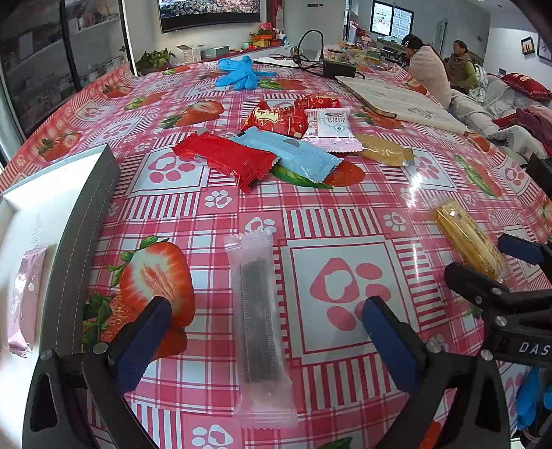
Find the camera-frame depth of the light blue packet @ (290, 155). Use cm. 17.1 cm
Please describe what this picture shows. The picture shows black gripper fingers over a table with a red-and-white patterned cloth, on which several wrapped packets and a white tray with dark sides rest, while people sit in the background.
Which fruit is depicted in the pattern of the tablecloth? Strawberries
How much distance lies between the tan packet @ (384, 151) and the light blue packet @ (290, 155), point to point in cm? 9.0 cm
